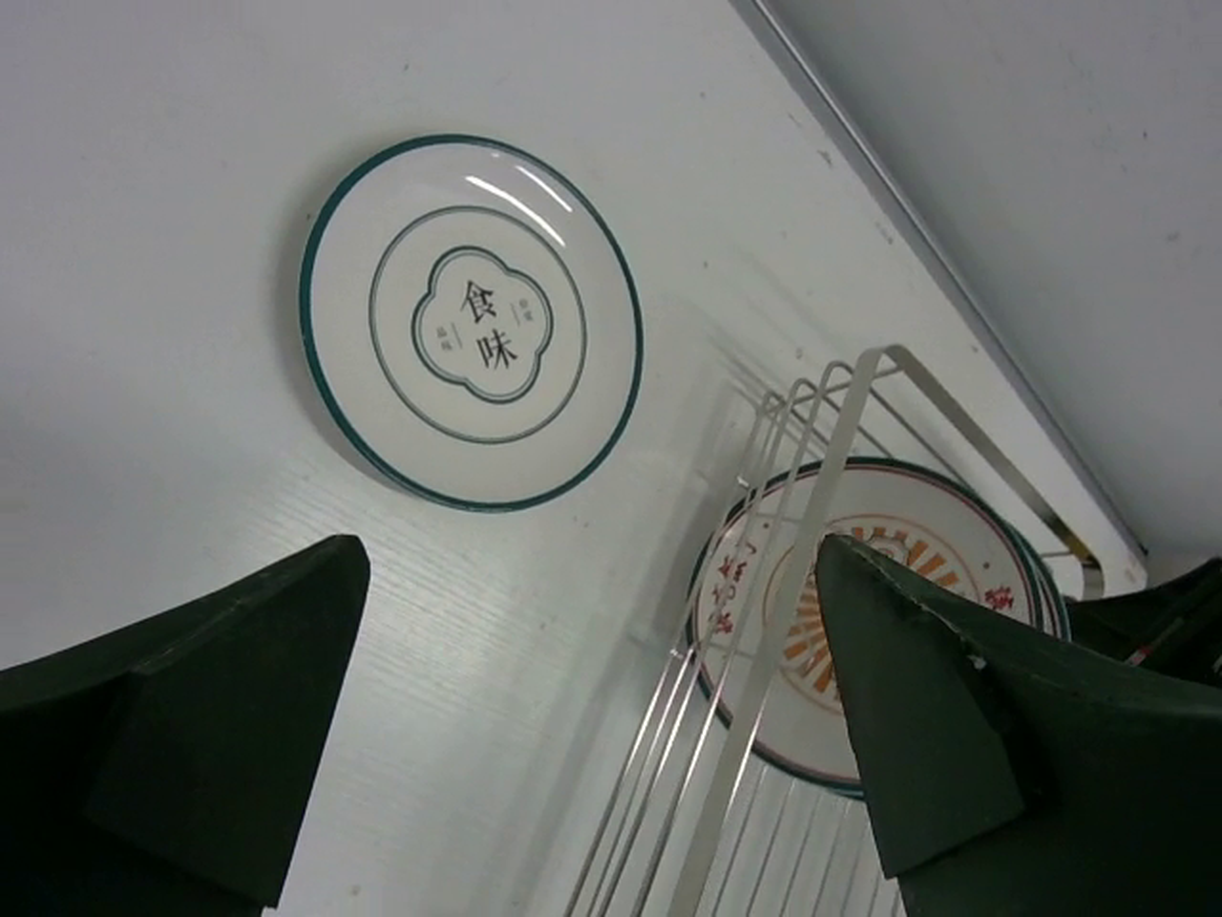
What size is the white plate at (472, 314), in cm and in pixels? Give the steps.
Physical size: about 18.1 cm
Edge pixels: (470, 138), (470, 507)
Apparent size = 507 - 138 = 369 px
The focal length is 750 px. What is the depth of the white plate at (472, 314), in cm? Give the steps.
Distance from the camera = focal length * physical size / apparent size = 750 * 18.1 / 369 = 36.8 cm
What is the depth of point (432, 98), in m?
0.363
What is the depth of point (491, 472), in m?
0.370
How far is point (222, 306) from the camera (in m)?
0.305
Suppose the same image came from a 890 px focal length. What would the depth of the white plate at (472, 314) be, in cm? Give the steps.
Distance from the camera = focal length * physical size / apparent size = 890 * 18.1 / 369 = 43.7 cm
